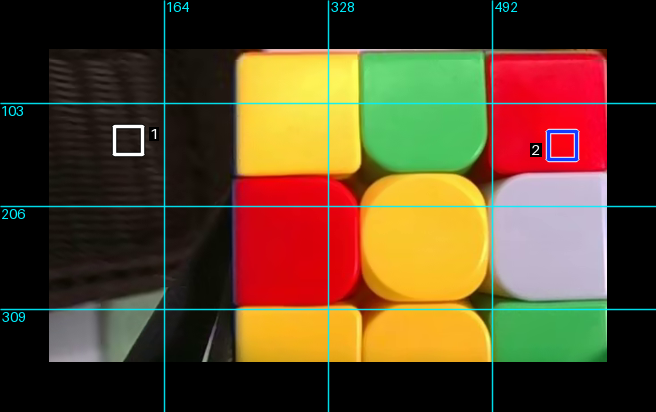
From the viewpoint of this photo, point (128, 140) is 14 inches away.
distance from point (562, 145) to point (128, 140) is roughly 13 inches
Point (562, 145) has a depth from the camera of 3 inches.
